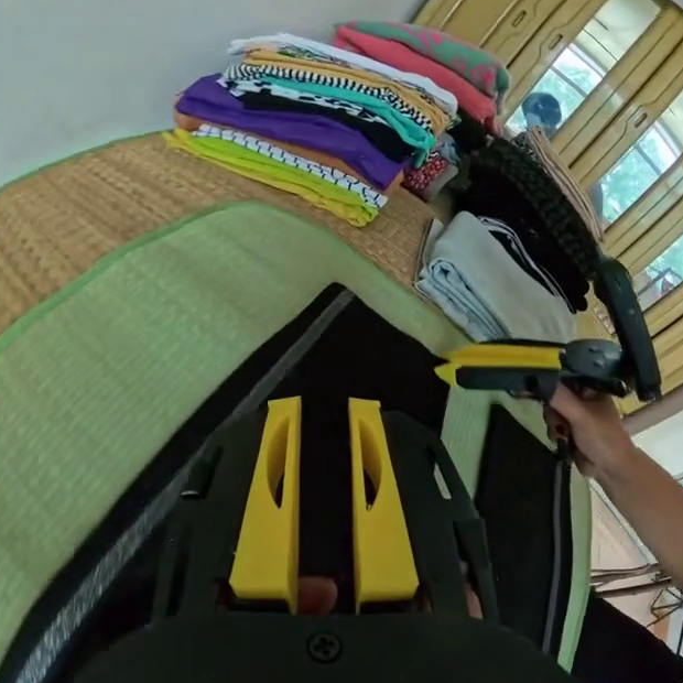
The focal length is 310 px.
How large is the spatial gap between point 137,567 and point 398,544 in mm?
188

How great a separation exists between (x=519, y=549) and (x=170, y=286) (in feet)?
1.574

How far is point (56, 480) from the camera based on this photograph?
0.475 ft

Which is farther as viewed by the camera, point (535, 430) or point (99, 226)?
point (535, 430)

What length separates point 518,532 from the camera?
11.10 inches

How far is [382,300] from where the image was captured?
0.430m

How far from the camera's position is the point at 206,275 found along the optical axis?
31.9 cm

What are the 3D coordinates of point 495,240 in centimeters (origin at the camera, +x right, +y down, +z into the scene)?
(33.3, -23.3, 63.3)

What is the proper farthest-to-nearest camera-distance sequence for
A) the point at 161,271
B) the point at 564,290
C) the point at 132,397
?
the point at 564,290 → the point at 161,271 → the point at 132,397

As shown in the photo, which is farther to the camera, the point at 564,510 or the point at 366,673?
the point at 564,510

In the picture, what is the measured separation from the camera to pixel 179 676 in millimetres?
27

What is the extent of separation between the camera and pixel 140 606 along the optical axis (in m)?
0.119

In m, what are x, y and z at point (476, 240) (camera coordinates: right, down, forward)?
(0.259, -0.205, 0.571)

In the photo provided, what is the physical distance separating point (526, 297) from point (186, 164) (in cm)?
67.4

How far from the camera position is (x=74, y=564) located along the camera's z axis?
0.377 feet

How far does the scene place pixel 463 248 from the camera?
1.707ft

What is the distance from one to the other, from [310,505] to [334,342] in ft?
0.563

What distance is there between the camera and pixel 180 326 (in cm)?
26.7

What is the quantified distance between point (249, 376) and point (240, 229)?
228 millimetres

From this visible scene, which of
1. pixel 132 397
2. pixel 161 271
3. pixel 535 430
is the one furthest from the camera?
pixel 535 430

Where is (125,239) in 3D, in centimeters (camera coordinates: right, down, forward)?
(-24.6, -13.2, 30.6)

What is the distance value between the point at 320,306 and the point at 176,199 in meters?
0.266

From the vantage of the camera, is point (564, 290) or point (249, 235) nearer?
point (249, 235)
